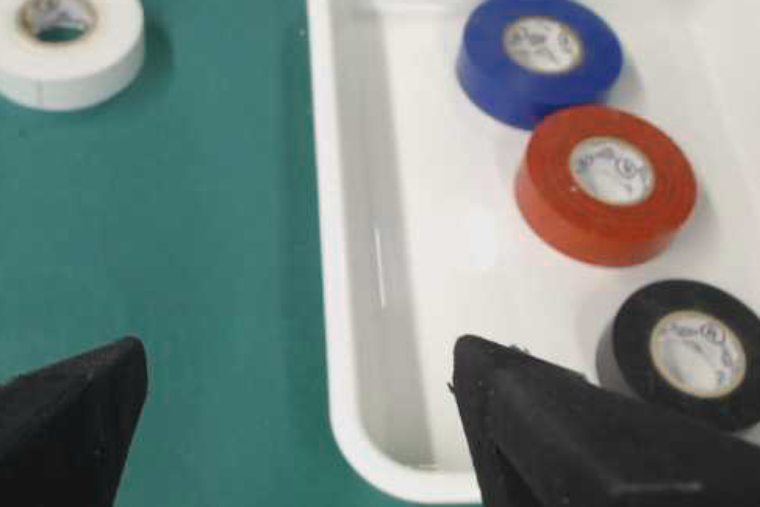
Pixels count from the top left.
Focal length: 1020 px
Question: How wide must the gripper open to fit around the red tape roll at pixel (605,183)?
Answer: 7.0 cm

